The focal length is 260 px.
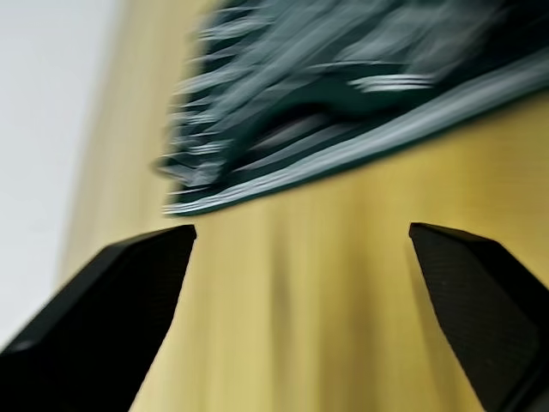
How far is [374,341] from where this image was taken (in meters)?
0.133

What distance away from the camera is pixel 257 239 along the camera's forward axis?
0.200 m

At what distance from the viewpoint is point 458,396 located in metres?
0.107

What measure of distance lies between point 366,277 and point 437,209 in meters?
0.050

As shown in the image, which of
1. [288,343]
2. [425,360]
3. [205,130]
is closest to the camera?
[425,360]

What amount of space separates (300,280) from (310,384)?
0.059 m

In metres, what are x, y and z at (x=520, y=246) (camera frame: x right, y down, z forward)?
(0.098, 0.011, 0.107)

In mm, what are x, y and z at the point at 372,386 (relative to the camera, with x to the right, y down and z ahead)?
(45, 83, 129)

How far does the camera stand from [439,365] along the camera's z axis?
114 mm

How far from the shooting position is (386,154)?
0.497 feet

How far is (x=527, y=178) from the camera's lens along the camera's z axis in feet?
0.359

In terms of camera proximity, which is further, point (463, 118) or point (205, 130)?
point (205, 130)

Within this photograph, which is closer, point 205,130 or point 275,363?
point 275,363

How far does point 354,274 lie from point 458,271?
0.260ft

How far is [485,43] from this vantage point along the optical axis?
5.07 inches

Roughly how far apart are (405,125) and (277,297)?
0.435 ft

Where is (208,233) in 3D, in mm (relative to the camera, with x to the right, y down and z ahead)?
(-68, 13, 239)

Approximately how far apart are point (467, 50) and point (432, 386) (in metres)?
0.165

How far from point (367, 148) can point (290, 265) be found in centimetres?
9.0

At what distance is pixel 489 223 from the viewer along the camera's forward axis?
115 millimetres

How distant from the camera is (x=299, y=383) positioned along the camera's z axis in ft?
0.503

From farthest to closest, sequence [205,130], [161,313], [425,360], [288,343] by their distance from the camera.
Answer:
[205,130] > [288,343] > [425,360] > [161,313]

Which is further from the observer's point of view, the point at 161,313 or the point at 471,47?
the point at 471,47
